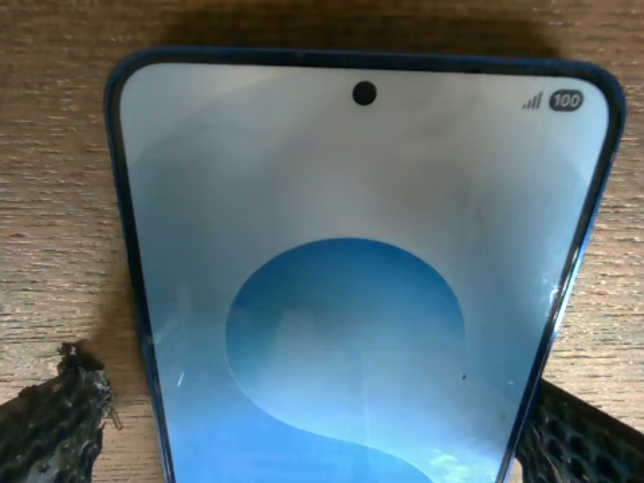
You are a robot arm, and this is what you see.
(1) Find the gripper displacement, left-right and up-down in the camera view, that aligns it with the phone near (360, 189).
Solution: Right: 0.8 cm, then up: 4.9 cm
(2) camera to the phone distance pls
Solution: 7.0 cm
